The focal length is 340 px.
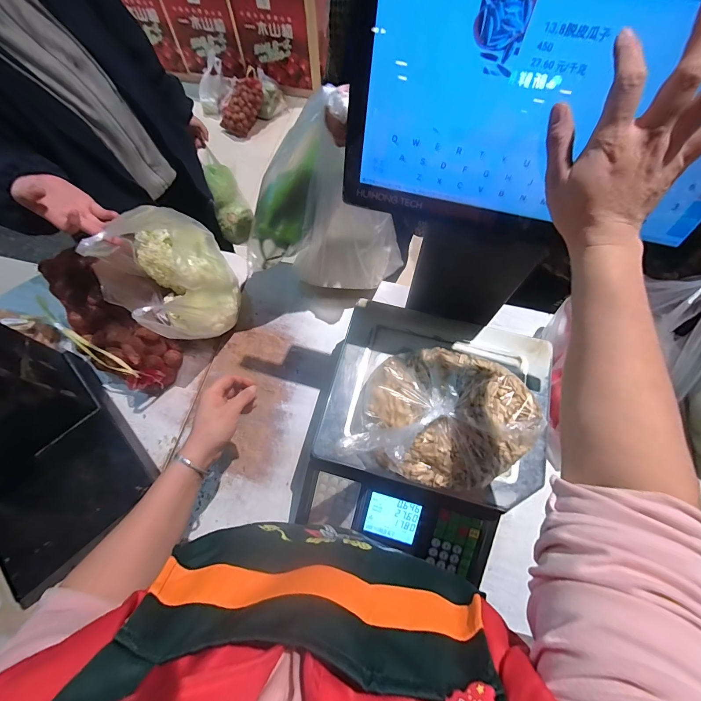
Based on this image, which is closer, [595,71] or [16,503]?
[595,71]

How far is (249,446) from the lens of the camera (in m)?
0.68

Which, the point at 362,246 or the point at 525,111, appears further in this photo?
the point at 362,246

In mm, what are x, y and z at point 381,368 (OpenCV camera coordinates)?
(48, 28, 535)

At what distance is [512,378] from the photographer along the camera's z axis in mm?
505

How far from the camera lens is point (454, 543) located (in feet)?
1.76

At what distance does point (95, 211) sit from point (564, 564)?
0.72 metres

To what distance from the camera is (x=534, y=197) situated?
0.35 metres

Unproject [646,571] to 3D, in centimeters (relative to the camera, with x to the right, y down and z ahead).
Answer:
(18.1, 13.5, 20.9)

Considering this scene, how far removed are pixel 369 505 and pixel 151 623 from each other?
0.37 m

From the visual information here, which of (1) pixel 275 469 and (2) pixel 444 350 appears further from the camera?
(1) pixel 275 469

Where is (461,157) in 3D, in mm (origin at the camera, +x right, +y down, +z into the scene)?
(113, -196, 346)

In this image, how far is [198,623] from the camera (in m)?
0.23

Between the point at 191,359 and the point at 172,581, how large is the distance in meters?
0.54

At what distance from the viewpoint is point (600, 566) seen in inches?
8.57

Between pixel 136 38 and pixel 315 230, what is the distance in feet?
2.33

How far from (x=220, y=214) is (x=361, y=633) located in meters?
1.34

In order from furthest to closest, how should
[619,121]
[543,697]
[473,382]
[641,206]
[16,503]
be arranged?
[16,503], [473,382], [641,206], [619,121], [543,697]

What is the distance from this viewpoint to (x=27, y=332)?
724 millimetres

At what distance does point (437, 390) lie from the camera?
0.48m

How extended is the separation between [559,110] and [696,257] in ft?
2.44

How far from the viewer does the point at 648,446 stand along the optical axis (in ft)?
0.83

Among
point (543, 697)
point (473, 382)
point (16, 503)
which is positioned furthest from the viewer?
point (16, 503)
